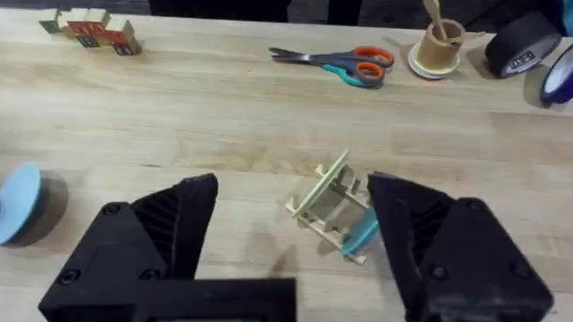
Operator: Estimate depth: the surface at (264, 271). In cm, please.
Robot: 43.9 cm.
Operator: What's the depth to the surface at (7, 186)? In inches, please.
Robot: 19.3 in.
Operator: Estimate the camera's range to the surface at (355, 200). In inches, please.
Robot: 18.6 in.
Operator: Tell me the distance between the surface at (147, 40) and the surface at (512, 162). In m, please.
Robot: 0.656 m.
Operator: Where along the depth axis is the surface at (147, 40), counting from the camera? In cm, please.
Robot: 62.3 cm.
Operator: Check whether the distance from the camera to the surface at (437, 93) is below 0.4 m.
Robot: No.
